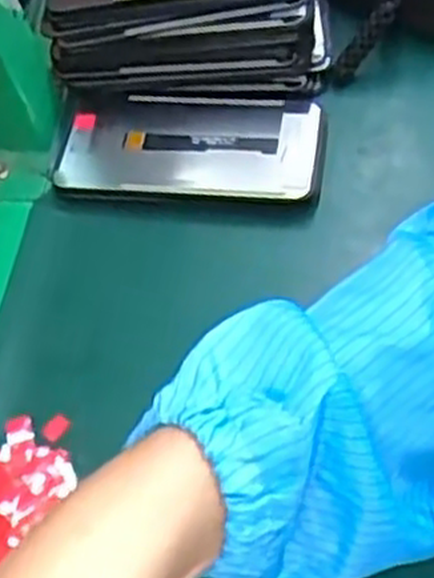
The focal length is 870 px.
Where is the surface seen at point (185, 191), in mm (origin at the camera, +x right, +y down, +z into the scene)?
(-18, -57, 512)

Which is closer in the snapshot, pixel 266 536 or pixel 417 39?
pixel 266 536

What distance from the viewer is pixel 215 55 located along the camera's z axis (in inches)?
20.71

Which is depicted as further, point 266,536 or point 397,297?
point 397,297

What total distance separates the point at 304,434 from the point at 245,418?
21 millimetres

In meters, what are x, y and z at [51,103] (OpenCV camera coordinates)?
(-0.103, -0.116, 0.550)

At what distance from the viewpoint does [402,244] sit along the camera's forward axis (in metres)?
0.375

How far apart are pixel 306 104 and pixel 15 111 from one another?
0.574ft

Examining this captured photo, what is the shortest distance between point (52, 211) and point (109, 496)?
27.7 cm

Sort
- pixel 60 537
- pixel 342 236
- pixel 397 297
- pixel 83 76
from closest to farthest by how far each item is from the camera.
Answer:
pixel 60 537, pixel 397 297, pixel 342 236, pixel 83 76

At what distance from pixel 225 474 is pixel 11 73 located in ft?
0.995

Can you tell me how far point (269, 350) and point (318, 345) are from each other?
2.0 centimetres

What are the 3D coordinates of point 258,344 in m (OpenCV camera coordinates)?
(0.015, 0.019, 0.311)

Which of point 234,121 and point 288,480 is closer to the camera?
point 288,480

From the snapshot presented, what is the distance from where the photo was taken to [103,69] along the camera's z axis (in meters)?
0.542

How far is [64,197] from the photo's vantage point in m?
0.530

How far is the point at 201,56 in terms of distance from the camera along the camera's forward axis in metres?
0.528

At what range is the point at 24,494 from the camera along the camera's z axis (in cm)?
44.1

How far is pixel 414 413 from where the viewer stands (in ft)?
1.095

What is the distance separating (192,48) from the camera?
1.720ft

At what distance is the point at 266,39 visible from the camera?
511mm

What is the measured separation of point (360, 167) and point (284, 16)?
100 mm

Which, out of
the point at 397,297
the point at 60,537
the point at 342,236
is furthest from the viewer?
the point at 342,236
